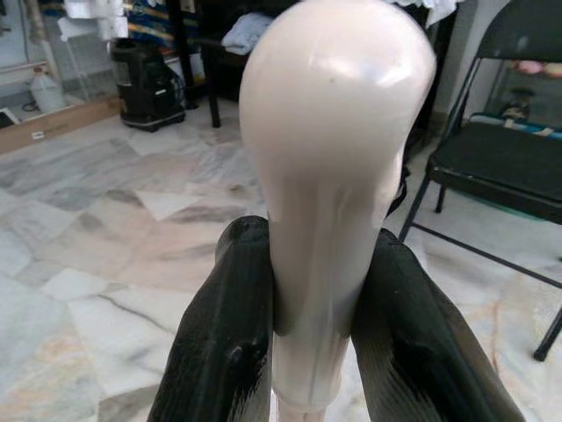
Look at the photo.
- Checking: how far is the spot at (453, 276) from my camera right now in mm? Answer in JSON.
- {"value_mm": 1074}
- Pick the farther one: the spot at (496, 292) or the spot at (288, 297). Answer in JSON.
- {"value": "spot at (496, 292)"}
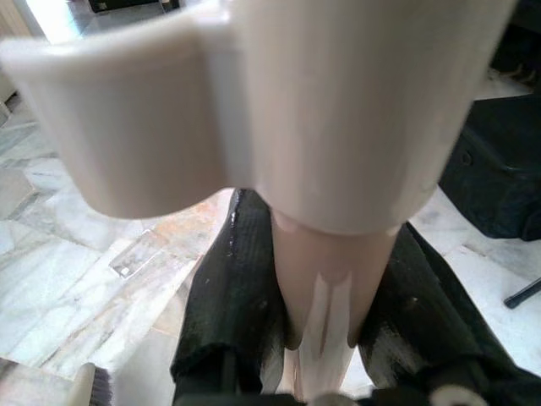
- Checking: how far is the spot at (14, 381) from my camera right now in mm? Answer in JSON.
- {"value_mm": 814}
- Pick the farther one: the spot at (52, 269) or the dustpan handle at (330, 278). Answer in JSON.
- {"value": "spot at (52, 269)"}
